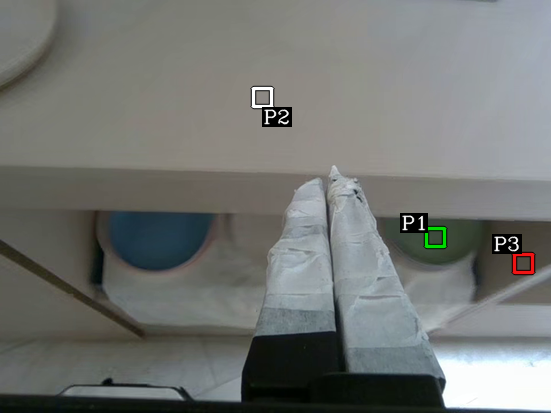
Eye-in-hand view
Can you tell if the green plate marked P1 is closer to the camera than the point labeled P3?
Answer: no
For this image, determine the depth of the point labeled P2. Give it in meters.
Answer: 0.359 metres
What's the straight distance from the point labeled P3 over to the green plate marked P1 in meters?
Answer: 0.165 metres
